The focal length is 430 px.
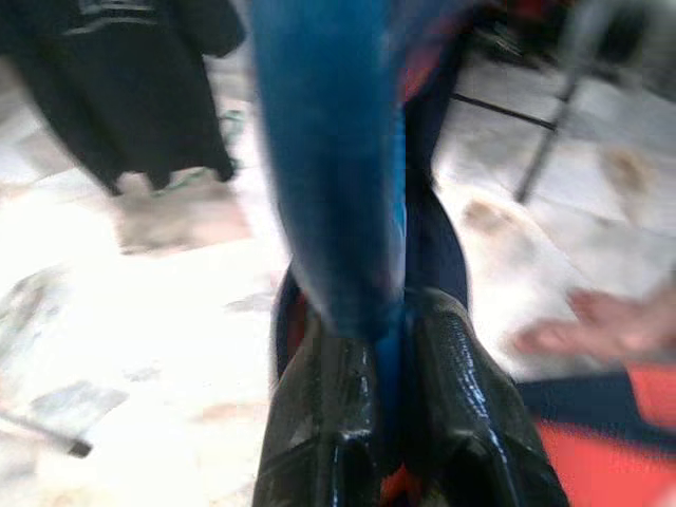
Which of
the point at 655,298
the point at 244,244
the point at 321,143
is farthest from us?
the point at 244,244

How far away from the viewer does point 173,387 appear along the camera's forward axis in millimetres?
897

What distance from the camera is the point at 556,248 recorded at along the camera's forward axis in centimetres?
101.1

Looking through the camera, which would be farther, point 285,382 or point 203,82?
point 203,82

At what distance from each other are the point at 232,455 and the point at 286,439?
34.20 inches

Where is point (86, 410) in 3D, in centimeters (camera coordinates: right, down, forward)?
(-52.7, 32.5, 88.8)

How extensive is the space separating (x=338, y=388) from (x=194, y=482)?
89.3 cm

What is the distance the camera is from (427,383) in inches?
2.48

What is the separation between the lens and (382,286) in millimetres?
64

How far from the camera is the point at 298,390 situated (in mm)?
64

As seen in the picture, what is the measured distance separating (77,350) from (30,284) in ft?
0.81

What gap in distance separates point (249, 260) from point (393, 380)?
99.1 centimetres

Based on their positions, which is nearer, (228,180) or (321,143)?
(321,143)

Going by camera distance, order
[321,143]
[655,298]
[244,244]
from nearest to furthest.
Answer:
1. [321,143]
2. [655,298]
3. [244,244]

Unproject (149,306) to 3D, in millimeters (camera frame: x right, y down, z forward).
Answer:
(-441, 122, 993)

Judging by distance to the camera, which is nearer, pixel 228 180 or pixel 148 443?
pixel 148 443

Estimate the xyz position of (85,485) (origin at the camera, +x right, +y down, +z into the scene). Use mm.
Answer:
(-488, 443, 820)

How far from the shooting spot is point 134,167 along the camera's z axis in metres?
0.95

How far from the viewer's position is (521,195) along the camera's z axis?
3.598 feet

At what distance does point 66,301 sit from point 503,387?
1179 millimetres

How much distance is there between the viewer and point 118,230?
43.89 inches

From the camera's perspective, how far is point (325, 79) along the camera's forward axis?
0.167 feet

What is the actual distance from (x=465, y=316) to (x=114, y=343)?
1.04 metres
